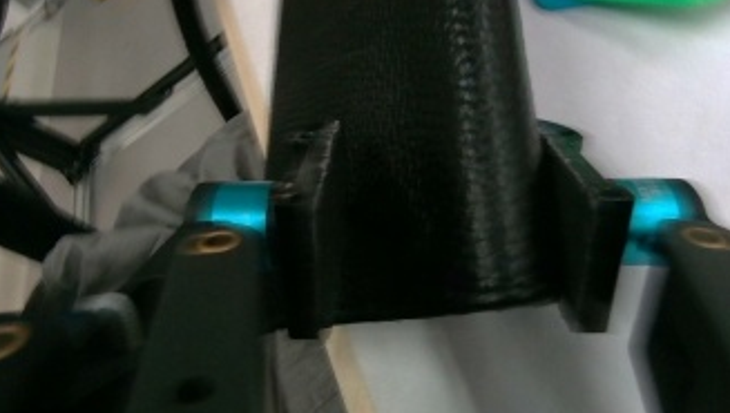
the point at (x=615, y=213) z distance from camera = 0.07 m
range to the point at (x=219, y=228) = 0.08 m
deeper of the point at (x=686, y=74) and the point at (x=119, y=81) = The point at (x=119, y=81)
